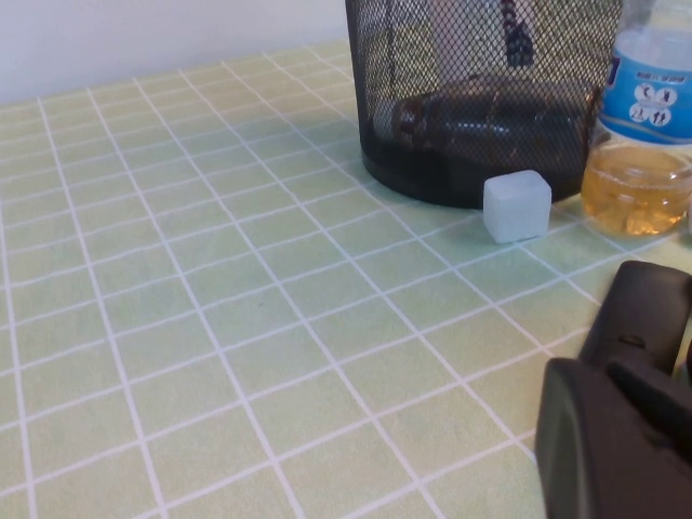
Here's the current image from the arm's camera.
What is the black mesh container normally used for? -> It is normally used for holding trash or other small items.
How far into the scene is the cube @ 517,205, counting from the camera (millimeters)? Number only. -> 379
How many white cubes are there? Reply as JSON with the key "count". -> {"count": 1}
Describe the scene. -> A pale green surface with a grid of white lines fills most of the view. Towards the back right are a black mesh container with a dark brown bottle in it, a small pale cube, and a clear bottle with a blue label and amber liquid. Dark gripper parts show at the lower right.
